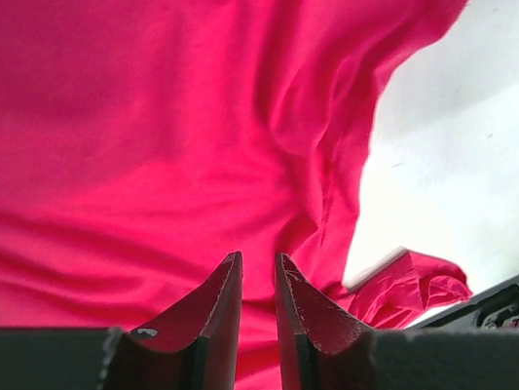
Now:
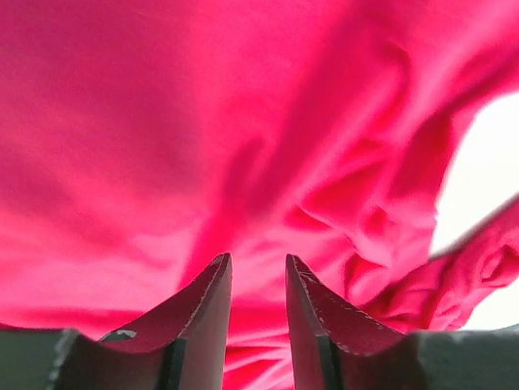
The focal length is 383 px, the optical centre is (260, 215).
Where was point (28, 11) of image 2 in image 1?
out of view
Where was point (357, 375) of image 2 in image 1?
on the gripper
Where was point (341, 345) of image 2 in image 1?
on the gripper
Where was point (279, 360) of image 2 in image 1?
hidden
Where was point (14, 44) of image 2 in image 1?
out of view
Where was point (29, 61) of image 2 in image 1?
out of view
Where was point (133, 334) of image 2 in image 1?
on the gripper
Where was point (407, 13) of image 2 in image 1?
out of view
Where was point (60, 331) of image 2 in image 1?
on the gripper
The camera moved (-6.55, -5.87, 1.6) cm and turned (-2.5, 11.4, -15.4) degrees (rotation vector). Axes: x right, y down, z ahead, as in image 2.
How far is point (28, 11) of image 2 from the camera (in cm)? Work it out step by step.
Match in image 1: out of view, so can't triangulate
Estimated depth ≈ 9.2 cm
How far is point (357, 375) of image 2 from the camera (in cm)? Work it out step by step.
Match in image 1: it moves with the camera, so can't triangulate
Estimated depth ≈ 4.7 cm
